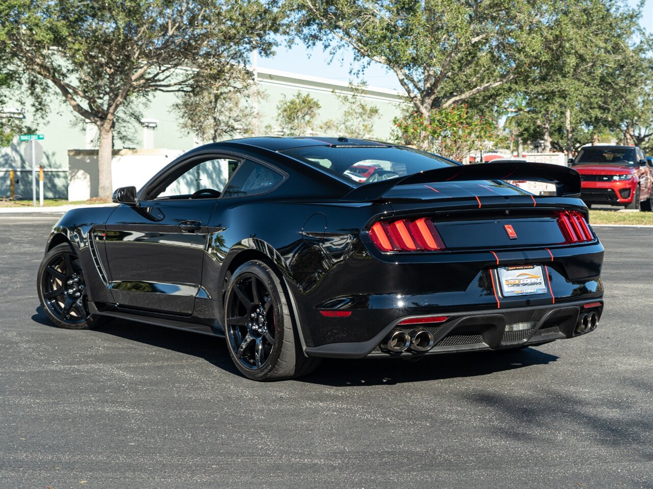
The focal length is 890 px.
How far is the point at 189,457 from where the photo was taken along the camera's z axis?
4.00 metres

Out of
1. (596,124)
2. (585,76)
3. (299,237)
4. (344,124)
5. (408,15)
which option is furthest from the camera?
(596,124)

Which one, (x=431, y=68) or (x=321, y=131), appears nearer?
(x=431, y=68)

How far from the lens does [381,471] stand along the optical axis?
380 centimetres

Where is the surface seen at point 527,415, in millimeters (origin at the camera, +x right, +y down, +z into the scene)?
(1064, 910, 4711)

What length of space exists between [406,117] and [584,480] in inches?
1258

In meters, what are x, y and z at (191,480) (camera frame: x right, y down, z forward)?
(-0.56, 0.98, 3.70)

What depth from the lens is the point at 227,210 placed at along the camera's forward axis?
5.72m

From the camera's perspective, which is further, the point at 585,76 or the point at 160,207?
the point at 585,76

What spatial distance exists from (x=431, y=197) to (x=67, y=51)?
29526 millimetres

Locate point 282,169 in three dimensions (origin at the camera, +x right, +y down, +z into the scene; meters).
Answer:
(-0.28, -0.47, 5.57)

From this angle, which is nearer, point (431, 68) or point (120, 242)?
point (120, 242)

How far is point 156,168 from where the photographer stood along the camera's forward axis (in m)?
41.4

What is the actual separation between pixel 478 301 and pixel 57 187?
51.7 metres

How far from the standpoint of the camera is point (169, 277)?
6.16m

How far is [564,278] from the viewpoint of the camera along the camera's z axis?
17.3 feet

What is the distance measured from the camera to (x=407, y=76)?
119 feet

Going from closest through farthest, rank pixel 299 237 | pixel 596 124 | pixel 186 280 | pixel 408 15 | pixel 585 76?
1. pixel 299 237
2. pixel 186 280
3. pixel 408 15
4. pixel 585 76
5. pixel 596 124

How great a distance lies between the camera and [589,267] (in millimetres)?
5461

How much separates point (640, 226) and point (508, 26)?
1623cm

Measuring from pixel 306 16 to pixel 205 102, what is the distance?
11.0 metres

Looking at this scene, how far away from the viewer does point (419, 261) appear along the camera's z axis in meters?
4.79

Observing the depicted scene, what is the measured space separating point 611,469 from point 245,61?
33.9m
